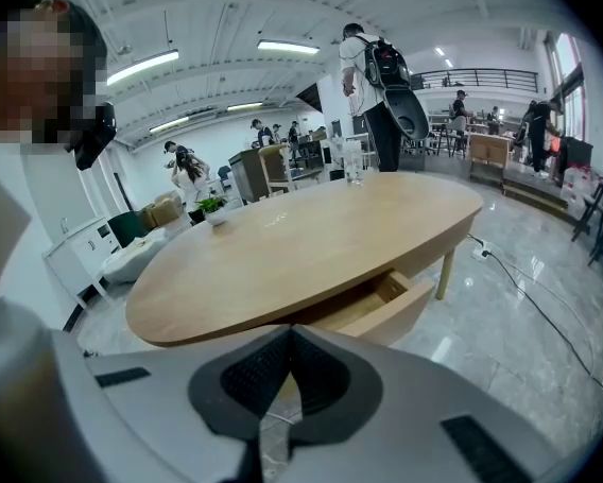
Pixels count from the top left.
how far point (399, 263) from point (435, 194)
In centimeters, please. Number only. 31.0
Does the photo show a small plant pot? yes
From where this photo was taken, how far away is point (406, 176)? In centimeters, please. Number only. 56.5
